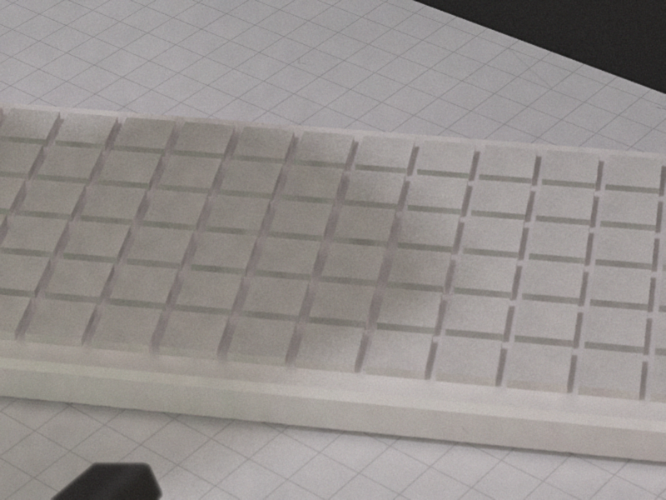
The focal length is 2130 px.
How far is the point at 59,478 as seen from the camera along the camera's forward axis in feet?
1.851

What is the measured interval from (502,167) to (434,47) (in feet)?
0.337

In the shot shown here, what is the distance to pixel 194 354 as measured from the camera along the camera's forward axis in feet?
1.905

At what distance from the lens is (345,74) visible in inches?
28.54

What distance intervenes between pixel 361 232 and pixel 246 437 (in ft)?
0.259

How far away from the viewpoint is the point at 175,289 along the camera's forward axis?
606mm

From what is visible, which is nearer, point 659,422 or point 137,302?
point 659,422

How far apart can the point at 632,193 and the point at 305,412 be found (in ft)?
0.423

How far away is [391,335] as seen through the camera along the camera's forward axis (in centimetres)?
58.2

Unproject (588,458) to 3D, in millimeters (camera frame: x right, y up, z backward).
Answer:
(68, -55, -565)

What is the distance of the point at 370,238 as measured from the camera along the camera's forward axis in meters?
0.619

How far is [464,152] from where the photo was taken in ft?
2.146

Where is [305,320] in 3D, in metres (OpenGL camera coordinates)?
(-0.008, -0.020, -0.594)

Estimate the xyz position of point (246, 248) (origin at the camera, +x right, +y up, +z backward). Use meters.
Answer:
(-0.025, 0.000, -0.616)

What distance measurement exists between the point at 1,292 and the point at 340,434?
107 mm

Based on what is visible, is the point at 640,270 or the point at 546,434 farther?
the point at 640,270

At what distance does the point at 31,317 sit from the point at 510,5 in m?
0.225

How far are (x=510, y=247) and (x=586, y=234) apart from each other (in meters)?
0.023

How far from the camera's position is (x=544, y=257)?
2.006 ft

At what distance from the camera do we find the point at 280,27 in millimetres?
751
